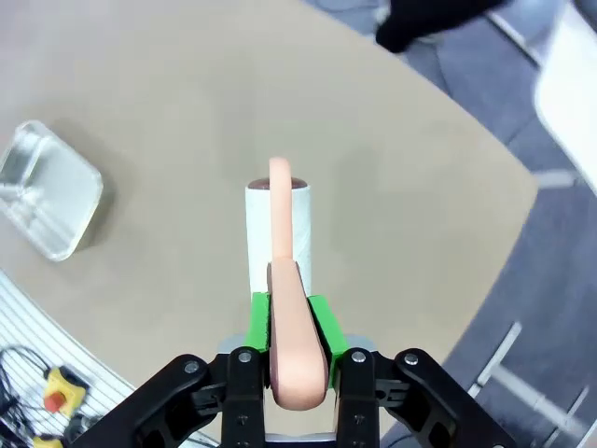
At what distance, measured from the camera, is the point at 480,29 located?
1316 mm

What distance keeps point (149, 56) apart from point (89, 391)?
2.118ft

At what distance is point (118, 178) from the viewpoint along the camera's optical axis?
1.327ft

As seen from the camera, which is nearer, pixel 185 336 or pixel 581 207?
pixel 185 336

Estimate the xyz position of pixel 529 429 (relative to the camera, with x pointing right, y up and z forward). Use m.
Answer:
(1.373, -1.197, 1.425)

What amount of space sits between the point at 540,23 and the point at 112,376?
97.22 inches

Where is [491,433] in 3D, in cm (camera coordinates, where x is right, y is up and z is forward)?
(5.2, -5.6, 7.0)

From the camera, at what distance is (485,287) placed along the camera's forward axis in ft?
1.473

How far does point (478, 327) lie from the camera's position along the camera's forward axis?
4.487ft

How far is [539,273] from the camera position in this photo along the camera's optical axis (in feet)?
4.540

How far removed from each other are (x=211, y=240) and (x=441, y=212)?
12.22 inches

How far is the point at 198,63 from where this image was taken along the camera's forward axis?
16.02 inches

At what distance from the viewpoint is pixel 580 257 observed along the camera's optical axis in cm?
140.5

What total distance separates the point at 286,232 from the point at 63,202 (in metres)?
0.393

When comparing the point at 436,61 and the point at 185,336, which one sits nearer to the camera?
the point at 185,336

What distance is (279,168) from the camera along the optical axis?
0.605 ft

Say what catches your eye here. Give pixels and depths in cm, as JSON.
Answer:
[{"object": "roll", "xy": [258, 233], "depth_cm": 20.1}, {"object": "table", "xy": [186, 84], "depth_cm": 40.7}]
